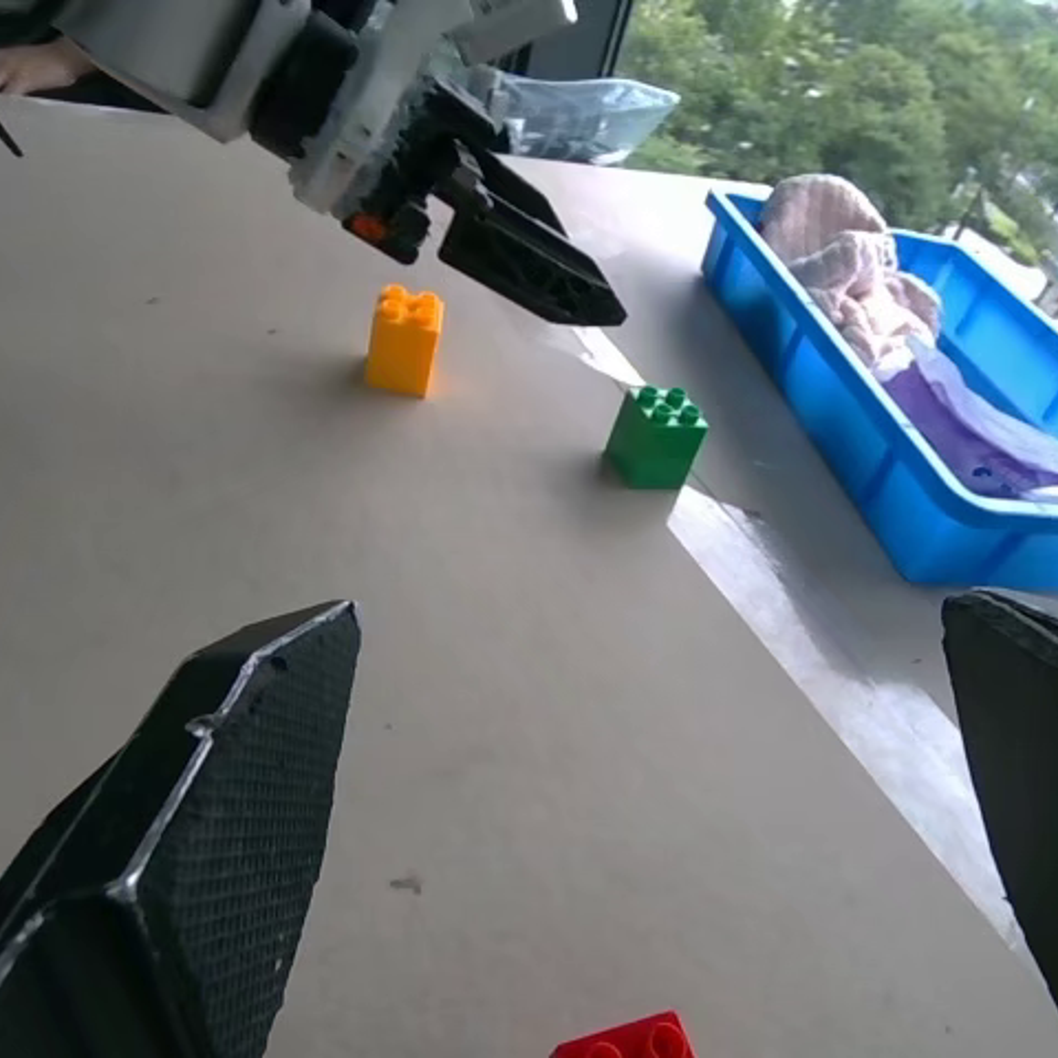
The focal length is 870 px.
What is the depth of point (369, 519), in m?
0.345
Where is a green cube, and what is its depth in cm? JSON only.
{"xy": [660, 430], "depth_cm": 40.5}
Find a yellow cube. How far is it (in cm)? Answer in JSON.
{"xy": [404, 340], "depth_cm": 40.3}
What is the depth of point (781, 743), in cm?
31.9
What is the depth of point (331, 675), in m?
0.096
